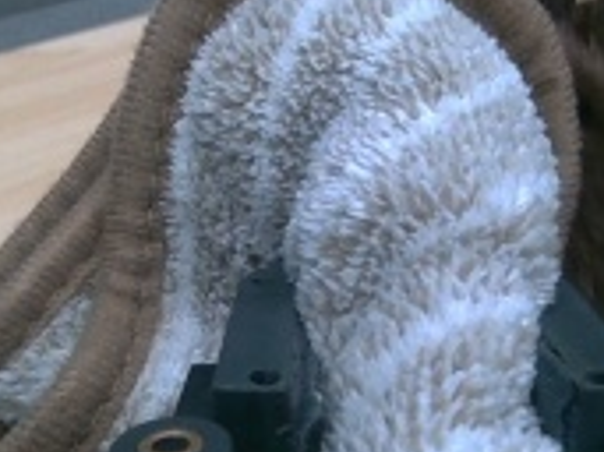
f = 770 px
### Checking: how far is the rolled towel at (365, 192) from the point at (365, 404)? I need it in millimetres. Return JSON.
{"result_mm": 24}

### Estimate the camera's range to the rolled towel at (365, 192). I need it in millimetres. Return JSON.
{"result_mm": 88}

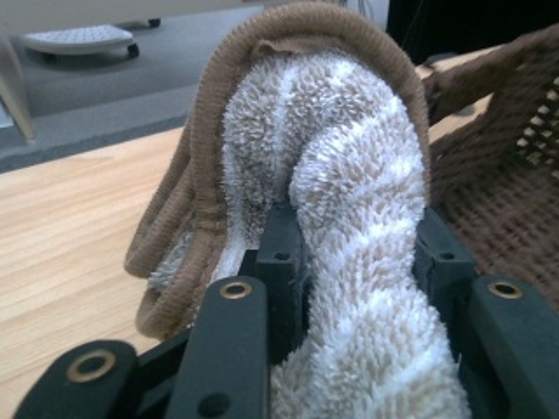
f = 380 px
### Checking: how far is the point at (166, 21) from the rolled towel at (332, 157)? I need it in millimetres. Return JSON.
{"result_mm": 2240}

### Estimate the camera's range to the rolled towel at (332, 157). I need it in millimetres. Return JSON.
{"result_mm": 87}

